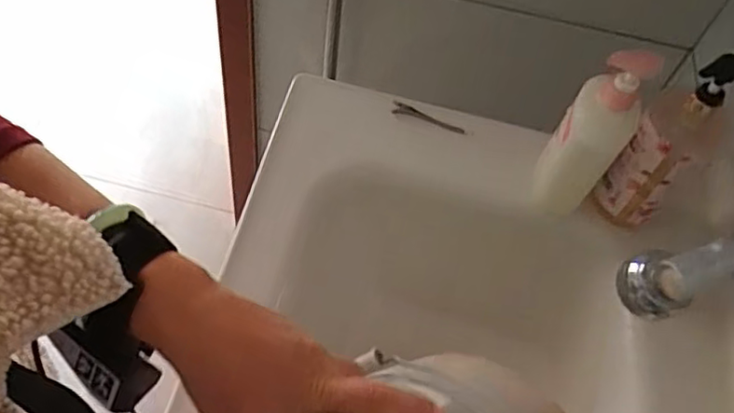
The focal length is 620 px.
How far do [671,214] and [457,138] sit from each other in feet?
0.750

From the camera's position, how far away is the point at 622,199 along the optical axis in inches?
25.28

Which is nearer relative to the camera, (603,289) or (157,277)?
(157,277)

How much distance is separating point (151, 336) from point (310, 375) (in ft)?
0.294

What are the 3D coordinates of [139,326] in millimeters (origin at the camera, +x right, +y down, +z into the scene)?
(-123, 65, 332)

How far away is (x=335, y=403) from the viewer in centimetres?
34.7

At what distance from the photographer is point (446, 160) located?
71.0 cm

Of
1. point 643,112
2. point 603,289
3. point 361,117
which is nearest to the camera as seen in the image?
point 643,112

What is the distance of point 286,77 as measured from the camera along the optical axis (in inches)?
50.37

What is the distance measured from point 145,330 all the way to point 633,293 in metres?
0.343

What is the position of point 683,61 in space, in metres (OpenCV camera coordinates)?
(0.446, -0.205, 0.907)

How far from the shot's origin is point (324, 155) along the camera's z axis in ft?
2.350

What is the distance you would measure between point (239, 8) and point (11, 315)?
80.4cm

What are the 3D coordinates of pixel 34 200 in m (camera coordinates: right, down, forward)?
(-0.169, -0.003, 0.308)

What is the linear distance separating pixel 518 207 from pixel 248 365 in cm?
42.4

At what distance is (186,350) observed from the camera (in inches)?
13.09

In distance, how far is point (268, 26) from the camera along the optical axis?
1.174 metres

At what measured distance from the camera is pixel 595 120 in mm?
610

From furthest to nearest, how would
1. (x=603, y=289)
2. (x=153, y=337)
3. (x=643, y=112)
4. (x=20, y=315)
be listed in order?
(x=603, y=289) → (x=643, y=112) → (x=153, y=337) → (x=20, y=315)

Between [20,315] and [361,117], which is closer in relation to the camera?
[20,315]

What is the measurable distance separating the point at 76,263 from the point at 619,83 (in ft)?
1.571

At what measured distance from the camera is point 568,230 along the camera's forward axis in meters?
0.669
